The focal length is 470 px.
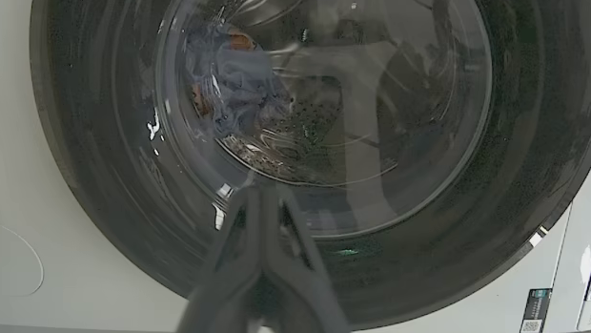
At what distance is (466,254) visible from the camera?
41.4 cm

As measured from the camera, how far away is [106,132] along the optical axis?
375 millimetres

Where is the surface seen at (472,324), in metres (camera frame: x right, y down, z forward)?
(0.178, 0.159, 0.499)

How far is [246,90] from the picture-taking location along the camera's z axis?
0.422 m

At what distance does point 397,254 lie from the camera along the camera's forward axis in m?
0.430

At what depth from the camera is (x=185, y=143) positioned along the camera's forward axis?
43.3cm

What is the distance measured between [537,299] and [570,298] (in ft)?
0.108

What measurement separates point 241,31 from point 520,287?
359 mm

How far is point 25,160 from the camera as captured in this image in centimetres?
44.1

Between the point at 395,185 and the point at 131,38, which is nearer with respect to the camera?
the point at 131,38

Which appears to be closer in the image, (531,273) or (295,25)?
(295,25)

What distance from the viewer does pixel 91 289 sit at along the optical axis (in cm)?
51.8

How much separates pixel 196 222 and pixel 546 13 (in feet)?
1.063

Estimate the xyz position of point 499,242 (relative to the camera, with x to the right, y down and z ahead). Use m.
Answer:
(0.168, 0.062, 0.401)

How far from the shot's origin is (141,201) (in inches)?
15.86

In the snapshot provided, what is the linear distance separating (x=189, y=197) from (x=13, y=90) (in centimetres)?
18.5

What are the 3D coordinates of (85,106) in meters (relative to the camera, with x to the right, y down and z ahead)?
(-0.168, -0.048, 0.364)

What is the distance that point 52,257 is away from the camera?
50.0cm

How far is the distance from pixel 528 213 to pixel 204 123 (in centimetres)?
28.7

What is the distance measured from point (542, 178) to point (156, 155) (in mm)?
314

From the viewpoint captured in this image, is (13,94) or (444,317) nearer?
(13,94)
